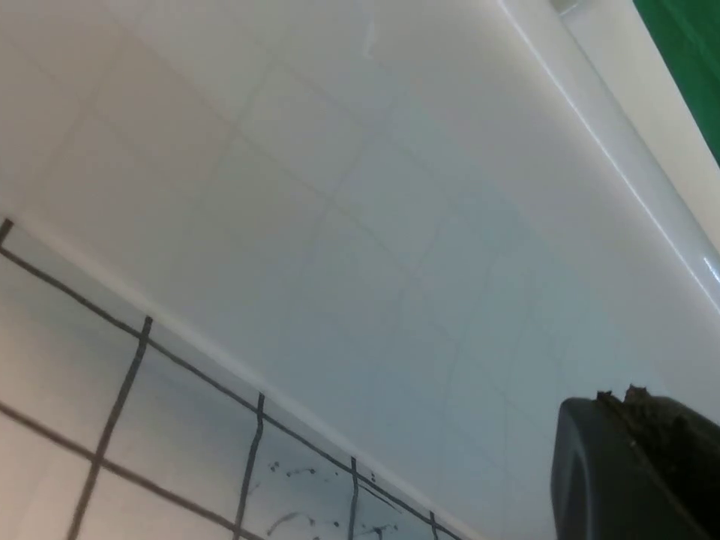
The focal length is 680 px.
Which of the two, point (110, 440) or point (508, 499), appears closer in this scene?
point (110, 440)

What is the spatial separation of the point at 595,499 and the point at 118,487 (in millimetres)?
139

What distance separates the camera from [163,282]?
0.222 meters

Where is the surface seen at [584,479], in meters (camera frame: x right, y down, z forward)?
(0.032, 0.030, 0.097)

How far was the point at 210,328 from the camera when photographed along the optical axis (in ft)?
0.760

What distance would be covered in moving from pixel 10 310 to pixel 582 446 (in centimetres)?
15.7

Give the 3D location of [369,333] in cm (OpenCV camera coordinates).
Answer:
(0.3, 2.1, 22.3)

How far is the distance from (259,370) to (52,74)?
0.118 metres

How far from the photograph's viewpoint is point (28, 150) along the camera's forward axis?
0.617ft

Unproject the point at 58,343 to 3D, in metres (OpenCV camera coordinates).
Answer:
(-0.085, 0.021, 0.193)

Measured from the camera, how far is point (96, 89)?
0.552 feet

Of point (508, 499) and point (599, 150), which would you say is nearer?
point (599, 150)

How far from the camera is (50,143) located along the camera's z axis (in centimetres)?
18.5

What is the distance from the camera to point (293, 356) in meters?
0.239

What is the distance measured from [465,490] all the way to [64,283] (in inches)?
7.08

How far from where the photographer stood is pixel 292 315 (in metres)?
0.223

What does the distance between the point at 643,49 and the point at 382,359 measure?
0.345 metres

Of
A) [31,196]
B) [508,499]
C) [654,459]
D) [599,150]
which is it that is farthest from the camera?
[508,499]

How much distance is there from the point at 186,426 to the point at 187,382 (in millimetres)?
15

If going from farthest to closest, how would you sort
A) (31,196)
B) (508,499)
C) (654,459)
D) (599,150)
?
(508,499), (31,196), (599,150), (654,459)

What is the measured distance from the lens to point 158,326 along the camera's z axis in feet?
0.722

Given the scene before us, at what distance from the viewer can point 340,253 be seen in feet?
0.642

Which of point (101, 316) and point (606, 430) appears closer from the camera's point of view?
point (606, 430)
